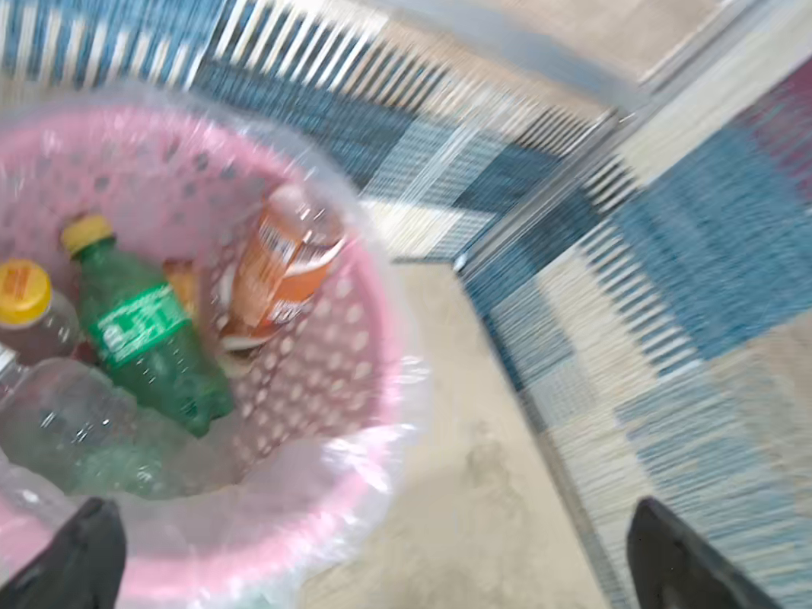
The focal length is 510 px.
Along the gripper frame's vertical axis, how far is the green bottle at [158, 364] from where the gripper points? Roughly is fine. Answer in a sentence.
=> The up/down move of the end effector in its own frame that lines it up with the green bottle at [158, 364] is 0.13 m down.
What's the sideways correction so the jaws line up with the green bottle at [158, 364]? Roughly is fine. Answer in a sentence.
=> Measured left/right from the fingertips, the green bottle at [158, 364] sits 0.14 m to the left.
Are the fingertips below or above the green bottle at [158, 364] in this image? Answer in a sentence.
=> The fingertips appear below the green bottle at [158, 364] in the image.
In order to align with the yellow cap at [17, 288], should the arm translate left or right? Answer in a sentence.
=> To center on the yellow cap at [17, 288], the arm must translate left.
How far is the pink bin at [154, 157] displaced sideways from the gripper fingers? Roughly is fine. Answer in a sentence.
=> Laterally, the pink bin lies away from the gripper tips by 0.15 m to the left.
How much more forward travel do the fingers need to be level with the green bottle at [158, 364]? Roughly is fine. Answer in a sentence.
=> Depth-wise, along the approach, the green bottle at [158, 364] lies in front of the fingers by 0.20 m.
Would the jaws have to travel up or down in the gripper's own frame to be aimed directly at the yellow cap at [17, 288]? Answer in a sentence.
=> To aim directly at the yellow cap at [17, 288], the end effector must shift, in its own frame, down.
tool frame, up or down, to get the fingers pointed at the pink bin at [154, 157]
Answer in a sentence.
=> For pointing at the pink bin at [154, 157], the required vertical shift in the gripper's frame is down.
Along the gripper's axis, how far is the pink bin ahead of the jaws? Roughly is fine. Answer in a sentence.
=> The remaining forward travel before the fingers are even with the pink bin is 0.28 m.
